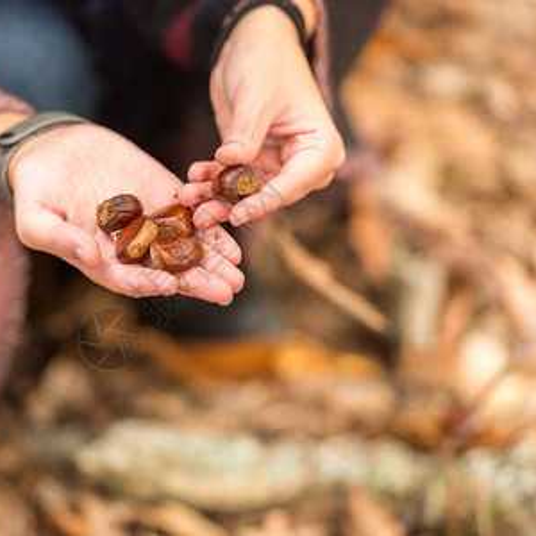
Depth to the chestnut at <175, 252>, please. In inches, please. 23.3
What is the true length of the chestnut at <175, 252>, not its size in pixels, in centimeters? 2.9
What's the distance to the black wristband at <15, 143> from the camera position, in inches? 25.4
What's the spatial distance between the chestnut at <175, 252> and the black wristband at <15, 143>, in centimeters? 12.9
